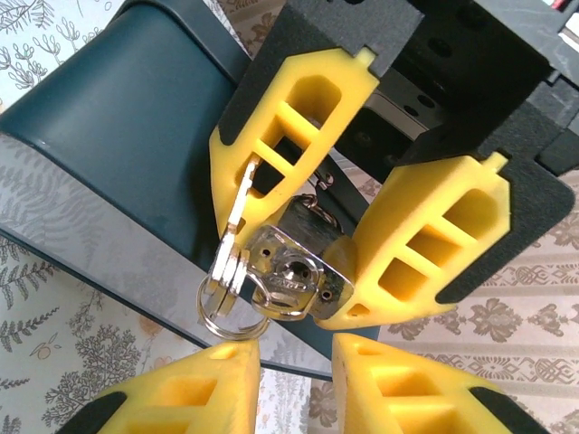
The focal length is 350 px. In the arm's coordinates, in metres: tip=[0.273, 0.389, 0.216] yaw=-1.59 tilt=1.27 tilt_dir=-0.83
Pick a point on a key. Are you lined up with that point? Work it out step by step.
Key: pixel (237, 221)
Where the gripper would land if it went straight down: left of the picture
Gap right in the picture ≈ -0.020 m (measured in the arm's xy plane; from this camera angle, the point appears right of the landing spot)
Gap up in the picture ≈ 0.032 m
Picture right, in the arm's axes = (cos(yaw), sin(yaw)) = (cos(-1.59), sin(-1.59)) = (-0.019, -1.000)
Picture up, in the arm's axes = (-sin(yaw), cos(yaw)) = (1.000, -0.019)
Move = gap right · picture right + gap up · picture up = -0.020 · (-0.019, -1.000) + 0.032 · (1.000, -0.019) = (0.032, 0.019) m
Goal = tip + move = (0.273, 0.389) + (0.032, 0.019) = (0.305, 0.408) m
Length of the move = √(0.032² + 0.019²) = 0.037 m
Lined up (within 0.02 m)? 0.037 ≥ 0.02, so no
